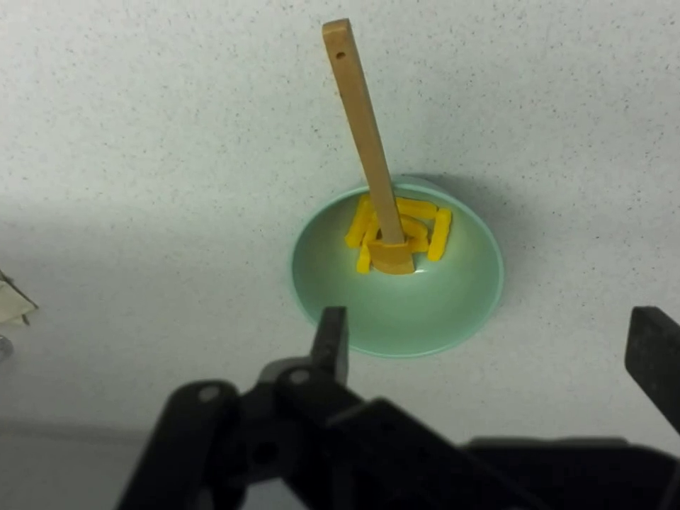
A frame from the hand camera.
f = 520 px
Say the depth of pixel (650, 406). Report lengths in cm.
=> 55.3 cm.
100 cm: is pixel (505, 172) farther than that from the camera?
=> No.
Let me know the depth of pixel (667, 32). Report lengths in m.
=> 0.350 m.
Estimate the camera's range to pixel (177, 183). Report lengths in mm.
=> 482 mm.
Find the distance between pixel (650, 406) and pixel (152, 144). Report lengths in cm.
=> 57.9 cm.
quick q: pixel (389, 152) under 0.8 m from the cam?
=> Yes.
